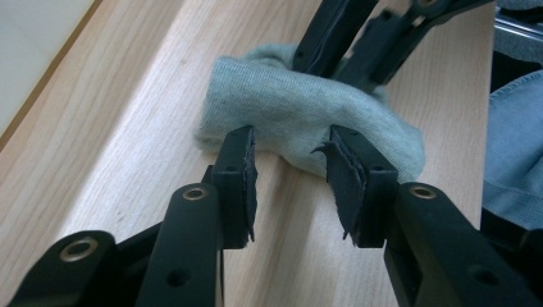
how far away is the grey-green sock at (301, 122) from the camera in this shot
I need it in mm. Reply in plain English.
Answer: About 92 millimeters from the camera.
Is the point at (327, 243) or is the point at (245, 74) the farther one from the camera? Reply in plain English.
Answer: I think the point at (327, 243).
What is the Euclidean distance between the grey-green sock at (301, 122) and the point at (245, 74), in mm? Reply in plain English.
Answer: Just about 24 millimeters.
